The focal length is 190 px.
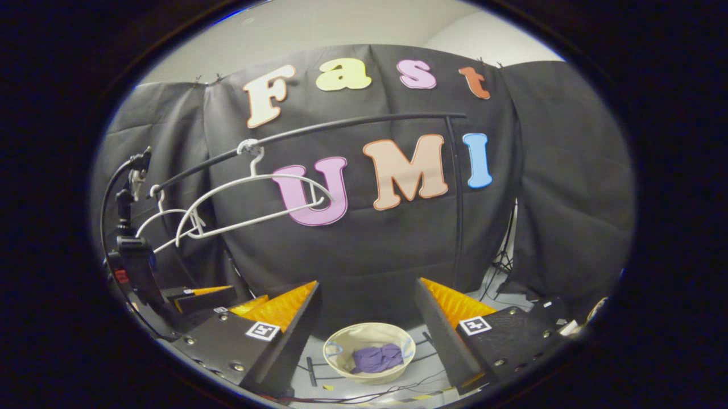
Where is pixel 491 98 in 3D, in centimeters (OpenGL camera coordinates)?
(73.6, 72.7, -67.1)

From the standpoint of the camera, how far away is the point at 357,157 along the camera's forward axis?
664 millimetres

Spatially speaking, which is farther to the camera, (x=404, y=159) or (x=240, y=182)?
(x=404, y=159)

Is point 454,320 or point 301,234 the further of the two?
point 301,234

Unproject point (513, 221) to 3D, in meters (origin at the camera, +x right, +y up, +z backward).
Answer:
(1.055, -0.108, -0.974)

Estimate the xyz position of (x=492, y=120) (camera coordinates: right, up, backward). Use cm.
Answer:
(68.8, 54.0, -69.6)

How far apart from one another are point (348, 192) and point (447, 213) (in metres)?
0.444

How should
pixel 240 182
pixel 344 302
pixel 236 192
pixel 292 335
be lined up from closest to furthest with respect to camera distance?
1. pixel 292 335
2. pixel 240 182
3. pixel 236 192
4. pixel 344 302

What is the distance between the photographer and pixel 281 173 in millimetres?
656

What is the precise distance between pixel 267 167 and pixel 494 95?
1310 mm

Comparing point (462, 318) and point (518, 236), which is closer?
point (462, 318)

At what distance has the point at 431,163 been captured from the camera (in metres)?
0.681

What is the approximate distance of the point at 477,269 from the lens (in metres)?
0.968

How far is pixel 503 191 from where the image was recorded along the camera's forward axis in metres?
0.760

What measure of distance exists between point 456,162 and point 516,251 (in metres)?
1.061

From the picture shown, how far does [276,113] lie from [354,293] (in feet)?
3.249

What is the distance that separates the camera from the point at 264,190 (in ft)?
2.130

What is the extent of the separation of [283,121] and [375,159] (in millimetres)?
422

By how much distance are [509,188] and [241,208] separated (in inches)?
53.60

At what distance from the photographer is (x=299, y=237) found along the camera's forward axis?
71.2cm

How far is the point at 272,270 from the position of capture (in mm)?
713

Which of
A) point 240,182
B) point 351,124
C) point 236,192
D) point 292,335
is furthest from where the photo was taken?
point 236,192

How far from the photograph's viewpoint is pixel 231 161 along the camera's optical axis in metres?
0.602
